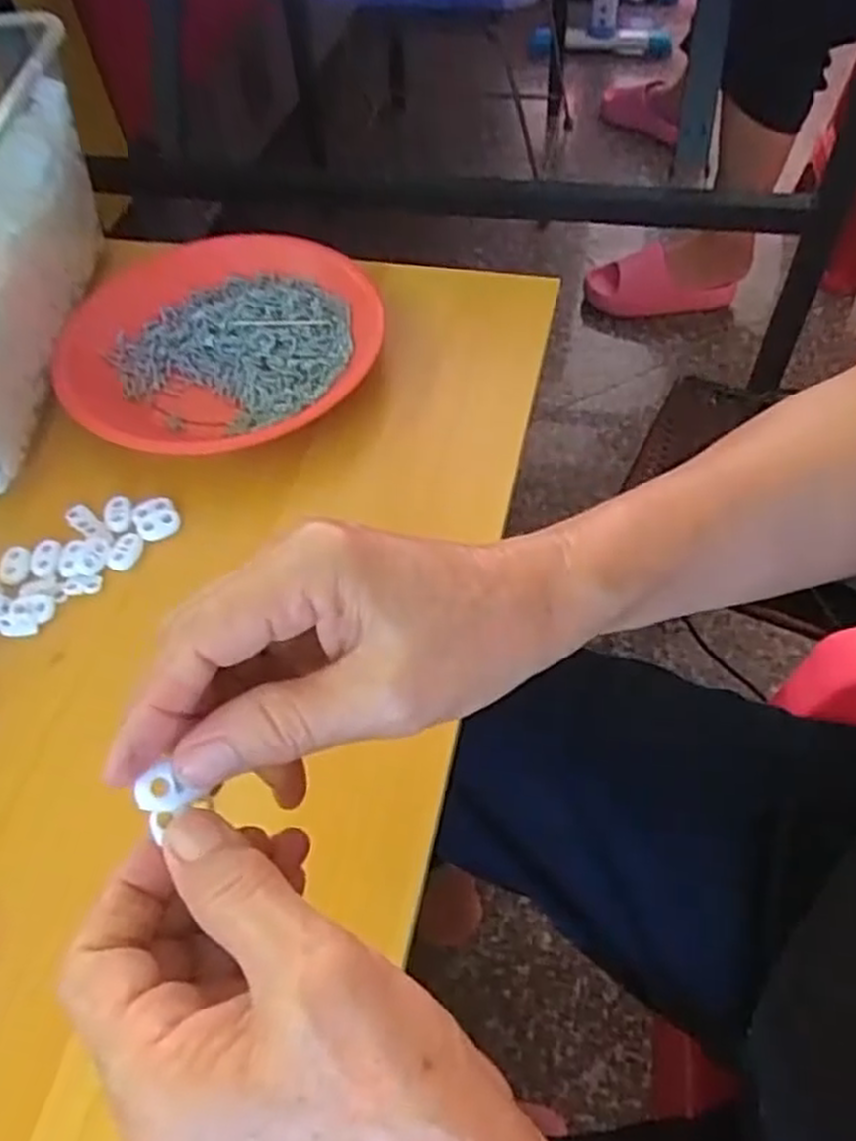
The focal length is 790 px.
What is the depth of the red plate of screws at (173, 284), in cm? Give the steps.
Edges: (52, 377), (384, 315)
Real size ≈ 21.1 cm
Apparent size = sqrt((384 - 52)^2 + (377 - 315)^2) = 338 px
Depth = focal length * real size / apparent size = 790 * 21.1 / 338 = 49.3 cm
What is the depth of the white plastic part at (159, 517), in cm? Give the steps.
Edges: (134, 528), (177, 511)
Real size ≈ 2.5 cm
Apparent size = sqrt((177 - 134)^2 + (528 - 511)^2) = 46 px
Depth = focal length * real size / apparent size = 790 * 2.5 / 46 = 42.9 cm
